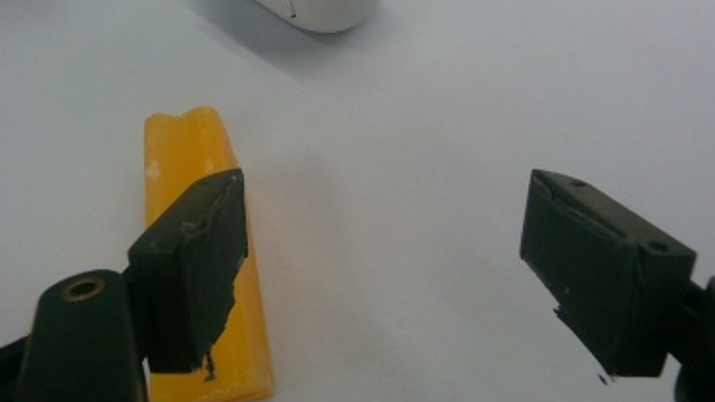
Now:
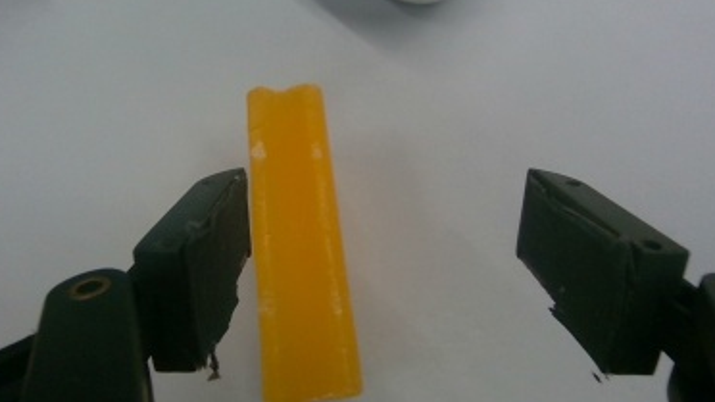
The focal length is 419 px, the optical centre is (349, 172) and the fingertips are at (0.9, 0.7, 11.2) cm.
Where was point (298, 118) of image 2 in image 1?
[193, 137]
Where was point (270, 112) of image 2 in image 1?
[165, 135]
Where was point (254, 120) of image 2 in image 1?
[150, 143]
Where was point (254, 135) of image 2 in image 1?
[150, 157]
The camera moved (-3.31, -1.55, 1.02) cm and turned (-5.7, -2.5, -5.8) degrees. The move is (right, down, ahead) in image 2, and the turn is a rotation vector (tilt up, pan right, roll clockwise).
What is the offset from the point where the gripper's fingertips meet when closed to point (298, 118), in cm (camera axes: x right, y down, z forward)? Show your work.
Same point in image 1: (193, 137)
Lens distortion: small
Corrected for the turn = (193, 137) rotated by (5.7, 2.5, 5.8) degrees = (218, 81)
Disparity in x = 218 − 298 = -80 px
Pixels from centre = 218 − 349 = -131 px
Depth = (focal length × move right − pixels from centre × move ahead) / disparity = (419 × (-3.31) − (-131) × 1.02) / (-80) = (-1386.89 − (-133.62)) / (-80) = -1253.27 / (-80) = 15.7 cm
Right of the camera = (x − centre x) × depth / focal length = (298 − 349) × 15.7 / 419 = -1.9 cm
Down from the camera = (y − centre y) × depth / focal length = (118 − 172) × 15.7 / 419 = -2.0 cm
Offset = (right, down, depth) − fingertips = (-1.9, -2.0, 15.7) − (0.9, 0.7, 11.2) = (-2.8, -2.7, 4.5) cm
If I closed now, would that point be between the fingertips? no
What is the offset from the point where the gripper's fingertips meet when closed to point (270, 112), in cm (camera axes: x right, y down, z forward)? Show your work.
Same point in image 1: (165, 135)
Lens distortion: small
Corrected for the turn = (165, 135) rotated by (5.7, 2.5, 5.8) degrees = (190, 76)
Disparity in x = 190 − 270 = -80 px
Pixels from centre = 190 − 349 = -159 px
Depth = (focal length × move right − pixels from centre × move ahead) / disparity = (419 × (-3.31) − (-159) × 1.02) / (-80) = (-1386.89 − (-162.18)) / (-80) = -1224.71 / (-80) = 15.3 cm
Right of the camera = (x − centre x) × depth / focal length = (270 − 349) × 15.3 / 419 = -2.9 cm
Down from the camera = (y − centre y) × depth / focal length = (112 − 172) × 15.3 / 419 = -2.2 cm
Offset = (right, down, depth) − fingertips = (-2.9, -2.2, 15.3) − (0.9, 0.7, 11.2) = (-3.8, -2.9, 4.1) cm
If I closed now, would that point be between the fingertips? no
